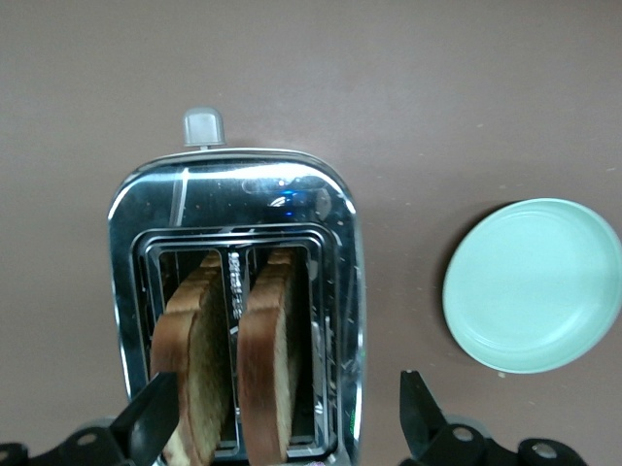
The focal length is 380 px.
Prompt: in the image, relative to the pale green plate seen at x=532, y=291, is the slice seen at x=190, y=344 left or right?
Response: left

Prompt: In the image, is the pale green plate seen at x=532, y=291 down or up with respect to the toaster seen at x=236, y=203?
Response: down

Prompt: Thinking about the slice seen at x=190, y=344, would the pale green plate seen at x=532, y=291 need to go farther away from the camera or closer to the camera to end up in the same spot?
Response: closer

Prompt: In relation to the toaster seen at x=236, y=203, is the pale green plate seen at x=532, y=291 right or left in the image?
Response: right

